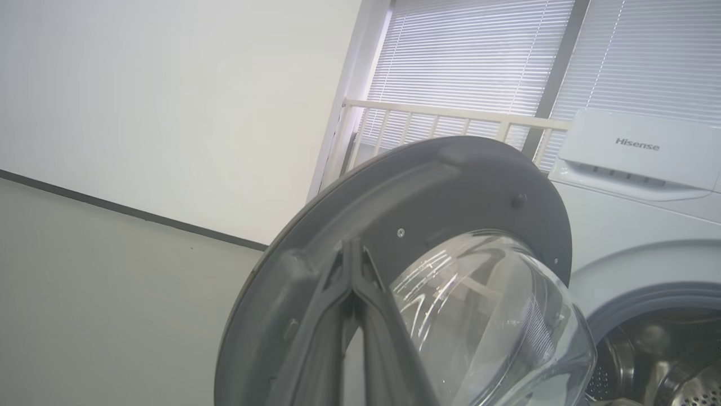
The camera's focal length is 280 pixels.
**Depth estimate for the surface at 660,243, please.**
35.7 cm

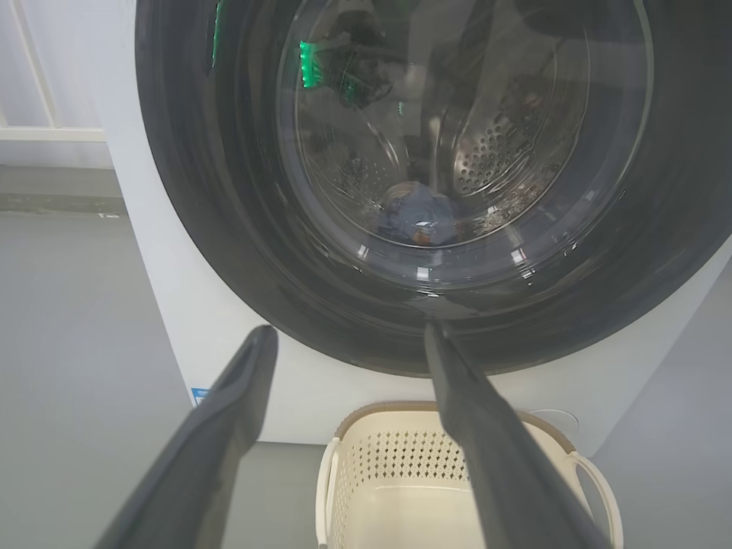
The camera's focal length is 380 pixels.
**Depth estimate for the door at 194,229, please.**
30.5 cm

